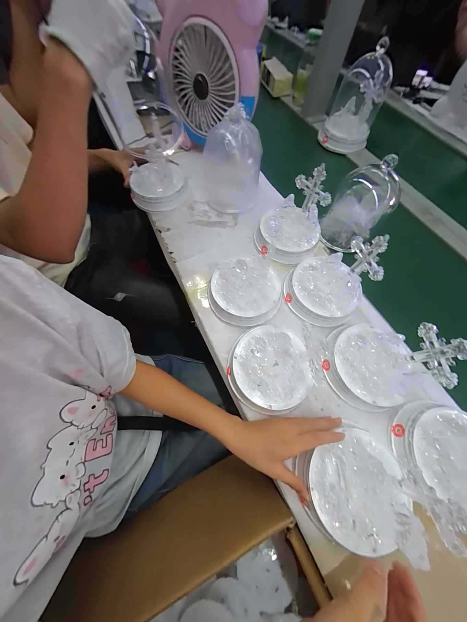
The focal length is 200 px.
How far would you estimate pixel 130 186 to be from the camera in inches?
19.40

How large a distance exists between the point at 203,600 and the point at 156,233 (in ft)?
2.670

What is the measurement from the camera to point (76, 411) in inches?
9.53

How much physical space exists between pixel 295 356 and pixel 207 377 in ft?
0.817

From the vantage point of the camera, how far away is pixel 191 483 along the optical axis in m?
0.420

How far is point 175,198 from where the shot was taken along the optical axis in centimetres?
48.6

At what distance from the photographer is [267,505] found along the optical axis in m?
0.298

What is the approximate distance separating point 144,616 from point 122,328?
369 mm

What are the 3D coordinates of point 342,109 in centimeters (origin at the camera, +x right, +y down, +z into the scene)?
(31.7, -59.0, 58.6)

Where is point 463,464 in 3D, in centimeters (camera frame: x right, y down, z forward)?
(32.0, 21.3, 27.9)

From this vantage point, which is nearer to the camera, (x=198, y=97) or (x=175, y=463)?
(x=175, y=463)

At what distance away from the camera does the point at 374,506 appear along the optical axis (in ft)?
0.845

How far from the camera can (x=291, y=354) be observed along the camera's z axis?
33.7 cm

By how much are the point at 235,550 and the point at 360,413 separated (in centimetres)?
26.8

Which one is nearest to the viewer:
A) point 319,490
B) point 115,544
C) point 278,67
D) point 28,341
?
point 28,341

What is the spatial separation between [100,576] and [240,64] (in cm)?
103.3

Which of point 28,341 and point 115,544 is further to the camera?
point 115,544

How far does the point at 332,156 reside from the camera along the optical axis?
64.3cm

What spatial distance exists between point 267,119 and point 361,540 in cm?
112.4

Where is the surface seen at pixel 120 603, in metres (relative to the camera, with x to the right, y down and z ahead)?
(-0.144, 0.373, 0.256)

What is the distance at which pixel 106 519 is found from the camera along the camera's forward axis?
1.209 feet

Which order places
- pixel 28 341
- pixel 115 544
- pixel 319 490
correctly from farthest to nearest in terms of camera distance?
pixel 115 544 → pixel 319 490 → pixel 28 341

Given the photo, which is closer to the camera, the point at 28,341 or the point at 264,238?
the point at 28,341
